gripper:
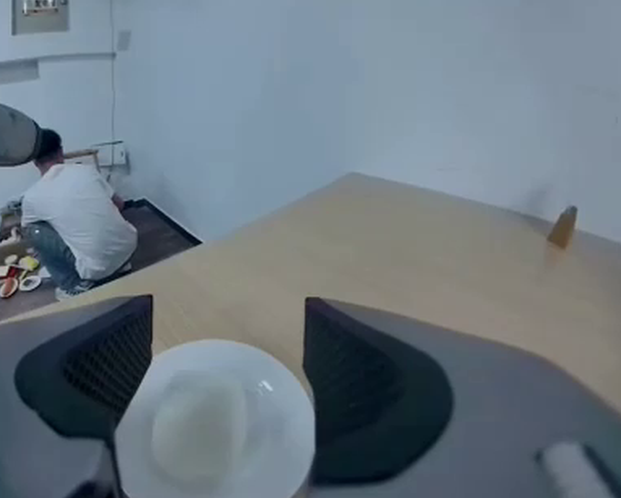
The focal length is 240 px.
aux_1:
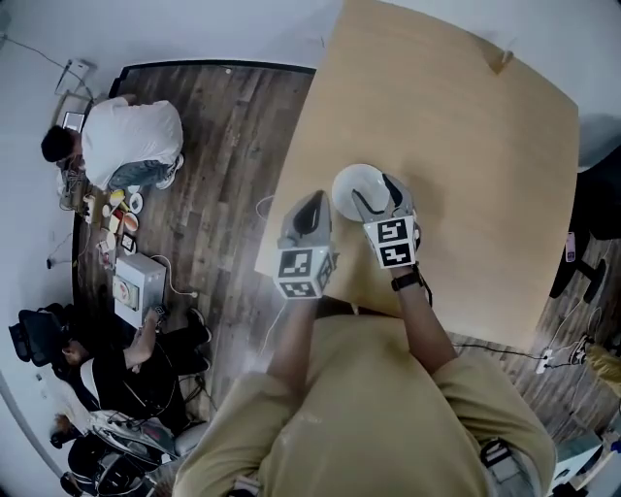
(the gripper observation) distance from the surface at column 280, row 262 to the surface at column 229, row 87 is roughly 838 mm
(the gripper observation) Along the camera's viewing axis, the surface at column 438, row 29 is 428 mm out.
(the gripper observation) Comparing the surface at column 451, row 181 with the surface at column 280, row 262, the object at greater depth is the surface at column 451, row 181.
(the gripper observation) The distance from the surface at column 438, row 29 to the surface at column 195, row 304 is 729 mm.
